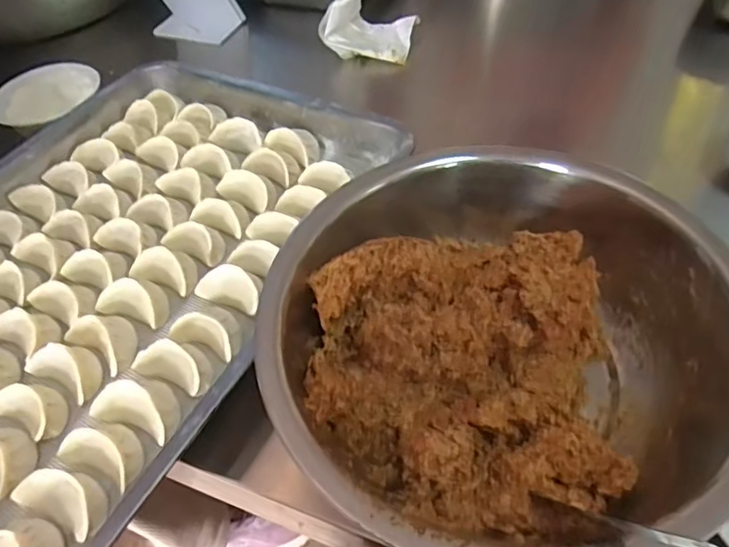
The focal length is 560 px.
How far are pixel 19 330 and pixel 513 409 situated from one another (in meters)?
0.366

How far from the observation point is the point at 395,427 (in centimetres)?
34.5

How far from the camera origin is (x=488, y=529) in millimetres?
308

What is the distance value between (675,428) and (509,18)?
0.721 meters

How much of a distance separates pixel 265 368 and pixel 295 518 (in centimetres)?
11.9

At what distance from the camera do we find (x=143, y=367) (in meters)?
0.403

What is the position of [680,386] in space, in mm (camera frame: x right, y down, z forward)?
(194, 69, 347)

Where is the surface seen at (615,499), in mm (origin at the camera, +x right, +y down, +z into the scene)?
(137, 123, 310)

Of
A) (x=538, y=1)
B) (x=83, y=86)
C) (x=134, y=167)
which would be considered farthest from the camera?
(x=538, y=1)

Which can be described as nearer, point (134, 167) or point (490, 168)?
point (490, 168)

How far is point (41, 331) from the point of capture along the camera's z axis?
432 millimetres

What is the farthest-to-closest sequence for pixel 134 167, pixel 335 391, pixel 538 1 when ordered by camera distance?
pixel 538 1
pixel 134 167
pixel 335 391

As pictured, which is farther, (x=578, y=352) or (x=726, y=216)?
(x=726, y=216)

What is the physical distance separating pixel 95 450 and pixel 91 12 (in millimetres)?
677

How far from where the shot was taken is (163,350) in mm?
402

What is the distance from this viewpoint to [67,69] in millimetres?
640

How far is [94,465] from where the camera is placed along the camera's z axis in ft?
1.203

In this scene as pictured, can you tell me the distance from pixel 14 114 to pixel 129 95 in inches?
4.89

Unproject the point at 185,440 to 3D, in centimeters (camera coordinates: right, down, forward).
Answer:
(-10.5, 9.8, 33.4)

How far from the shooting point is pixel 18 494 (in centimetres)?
35.1

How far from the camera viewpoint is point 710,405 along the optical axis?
0.315m

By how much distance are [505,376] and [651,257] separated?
0.430 feet
